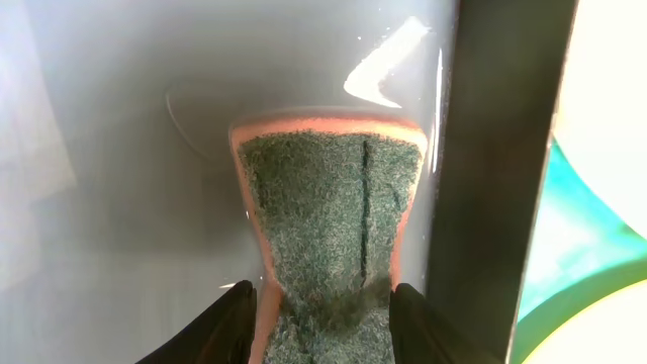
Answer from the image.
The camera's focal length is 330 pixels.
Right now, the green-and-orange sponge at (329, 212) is 0.030 m from the gripper tips.
